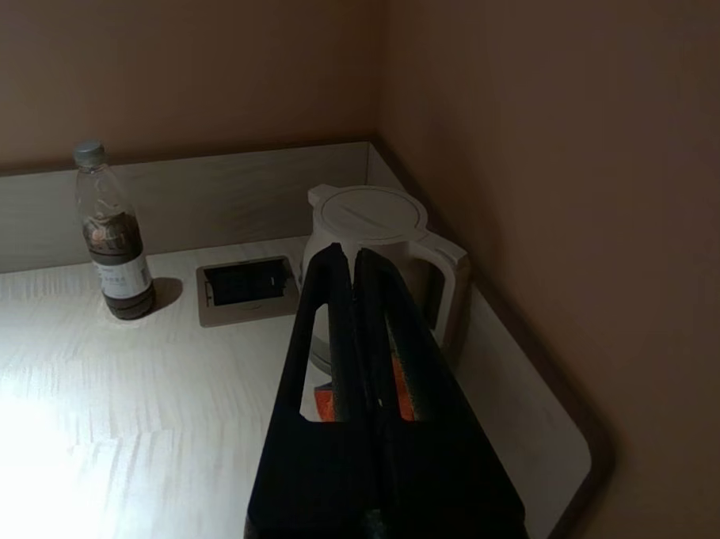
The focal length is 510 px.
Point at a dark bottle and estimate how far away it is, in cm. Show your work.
Position in the image: (110, 228)
Edge pixels: (85, 238), (136, 221)
Size in pixels = √((136 − 85)² + (238 − 221)²) = 54 px
Real size ≈ 6.0 cm
Depth = focal length × real size ÷ size in pixels = 510 × 6.0 ÷ 54 = 56.7 cm
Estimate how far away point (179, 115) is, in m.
0.665
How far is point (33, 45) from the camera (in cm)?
57.9
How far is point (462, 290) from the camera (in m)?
0.483
